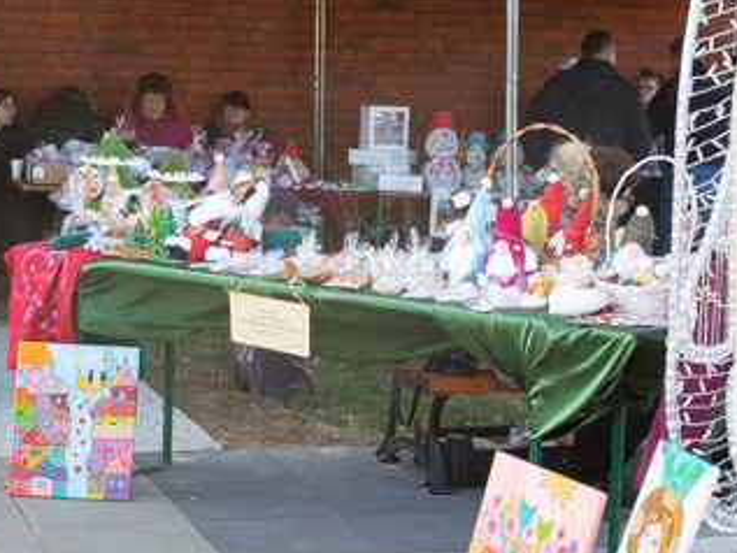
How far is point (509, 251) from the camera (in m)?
5.287
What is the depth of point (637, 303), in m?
4.859
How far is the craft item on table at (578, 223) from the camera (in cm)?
533.6
